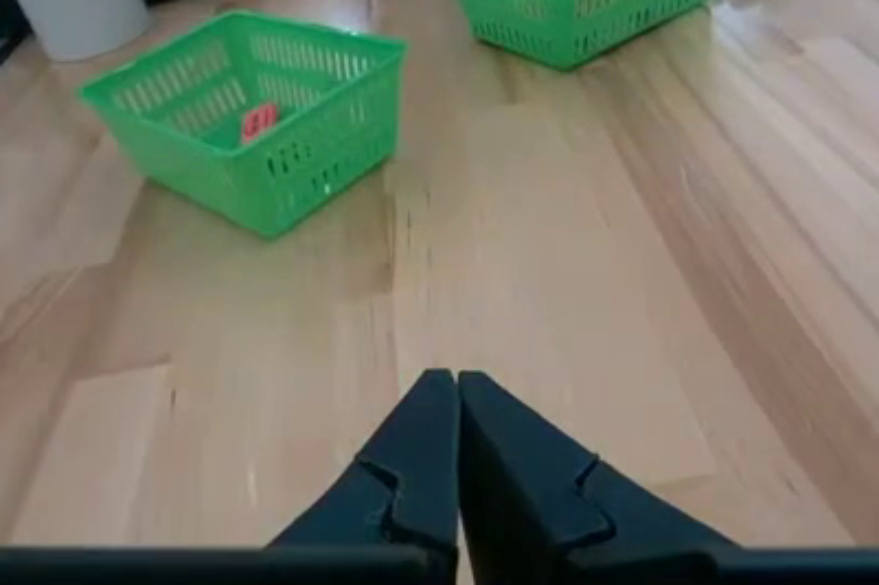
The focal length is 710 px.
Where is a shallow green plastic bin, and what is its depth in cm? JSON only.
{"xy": [250, 62], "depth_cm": 42.7}
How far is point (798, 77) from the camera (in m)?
0.35
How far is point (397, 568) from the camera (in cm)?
3.5
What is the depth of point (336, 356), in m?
0.27
